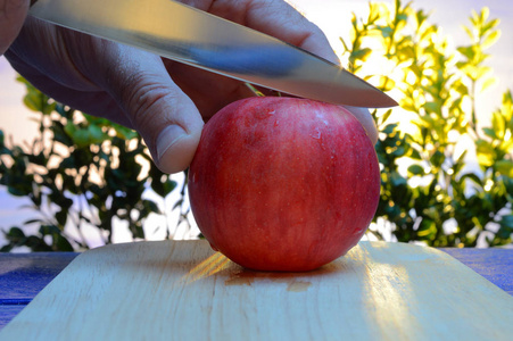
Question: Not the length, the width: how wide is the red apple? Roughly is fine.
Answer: 0.08 m

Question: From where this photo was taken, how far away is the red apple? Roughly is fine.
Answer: 0.38 m

